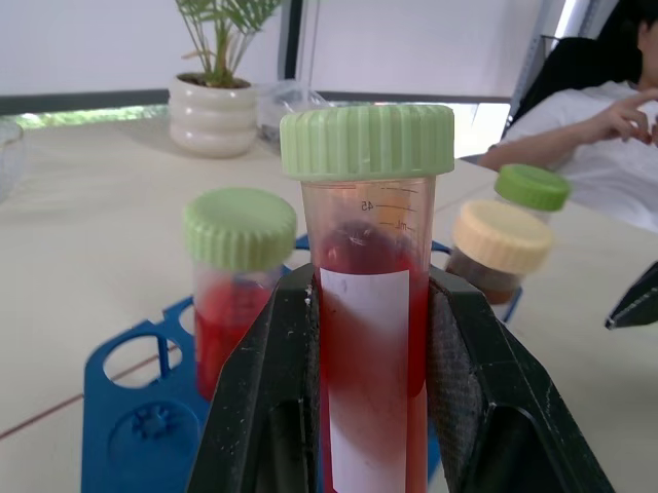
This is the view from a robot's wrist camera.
- Give me the depth of the surface at (630,321).
- 16.4 centimetres.
- Next: the pale green ribbed cap seen at (367,144) or the surface at (220,20), which is closer to the camera?
- The pale green ribbed cap seen at (367,144).
- Pick the farther one: the surface at (433,144) or the surface at (574,110).
- The surface at (574,110).
- The surface at (219,143) or the surface at (469,351), which one's closer?
- The surface at (469,351).
- What distance is there between the pale green ribbed cap seen at (367,144) and the surface at (469,351)?
- 3.8 centimetres.
- Q: distance between the surface at (219,143) and the surface at (348,159)?
- 45.3 centimetres.
- Next, the distance between the surface at (220,20) and the surface at (630,321).
- 45.8 centimetres.
- How far away does the surface at (348,159) sit from the point where this was shot?
- 7.0 centimetres.
